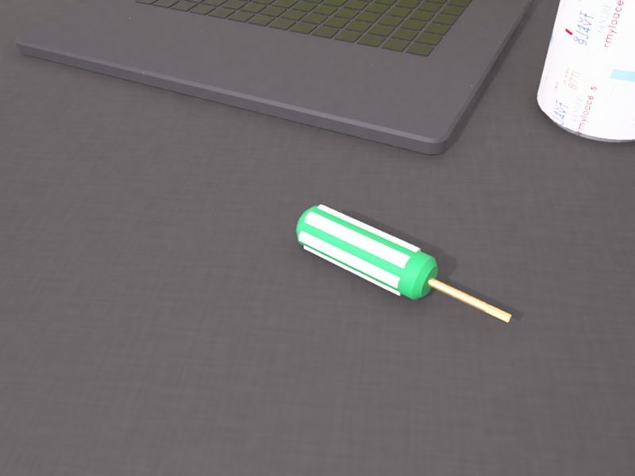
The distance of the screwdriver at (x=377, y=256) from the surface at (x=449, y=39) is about 24.5 cm.
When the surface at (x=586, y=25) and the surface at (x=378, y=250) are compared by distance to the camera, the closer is the surface at (x=378, y=250).
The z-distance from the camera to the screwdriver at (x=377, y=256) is 26.4 cm.
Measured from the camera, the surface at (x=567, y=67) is 34.2 cm away.
